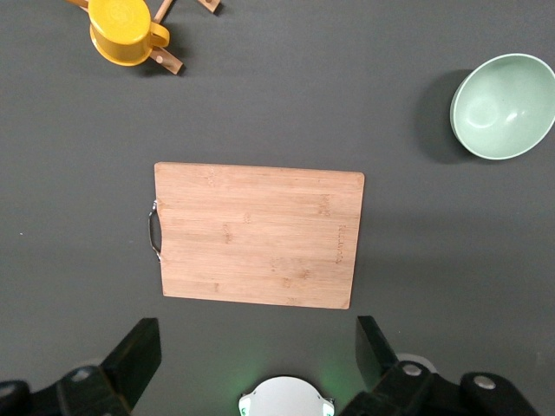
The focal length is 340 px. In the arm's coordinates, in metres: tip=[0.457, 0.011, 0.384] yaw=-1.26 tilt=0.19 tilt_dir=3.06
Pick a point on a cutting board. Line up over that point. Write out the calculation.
Cutting board: pixel (258, 235)
Spot straight below the gripper: (290, 189)
Error right in the picture ~ -0.053 m
Error up in the picture ~ -0.077 m
Picture right, in the arm's axes = (cos(yaw), sin(yaw)) = (cos(-1.26), sin(-1.26)) = (0.306, -0.952)
Picture up, in the arm's axes = (-sin(yaw), cos(yaw)) = (0.952, 0.306)
Move = error right * picture right + error up * picture up = -0.053 * (0.306, -0.952) + (-0.077) * (0.952, 0.306) = (-0.090, 0.027) m
New position = tip + move = (0.457, 0.011) + (-0.090, 0.027) = (0.367, 0.038) m
Distance to move = sqrt((-0.090)**2 + 0.027**2) = 0.094 m
Lined up to begin with (within 0.02 m)? 0.094 >= 0.02, so no
